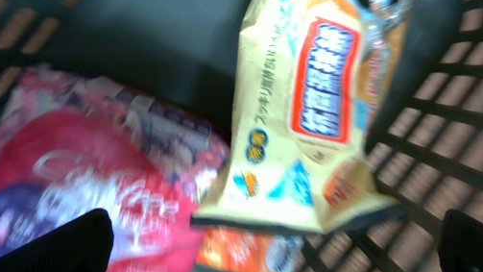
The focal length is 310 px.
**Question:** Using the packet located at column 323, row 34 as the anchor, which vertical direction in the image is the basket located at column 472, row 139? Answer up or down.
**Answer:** down

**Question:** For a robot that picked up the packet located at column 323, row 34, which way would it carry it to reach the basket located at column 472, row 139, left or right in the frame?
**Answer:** right

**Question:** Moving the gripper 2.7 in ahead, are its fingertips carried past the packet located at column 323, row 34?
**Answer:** no

